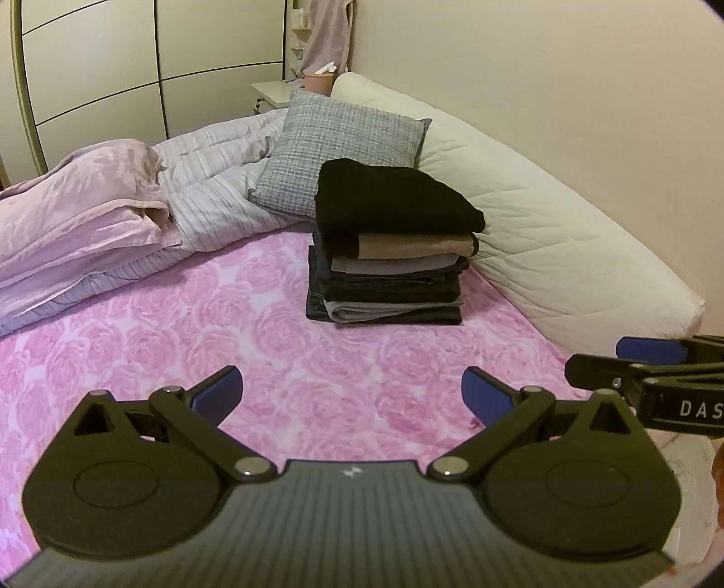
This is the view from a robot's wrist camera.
Between the spot at pixel 73,241 and the spot at pixel 130,270, which is nearer the lens?
The spot at pixel 73,241.
Now determine: the spot at pixel 107,106 or the spot at pixel 123,291, which is farther from the camera?
The spot at pixel 107,106.
Depth estimate for the spot at pixel 591,196, please. Roughly is fine.
66 cm.
Looking at this photo, what's the depth of the spot at pixel 477,109? Roughly is fine.
88 cm.
What's the depth of the spot at pixel 240,337 in this frame? Roughly is fine.
65 cm.
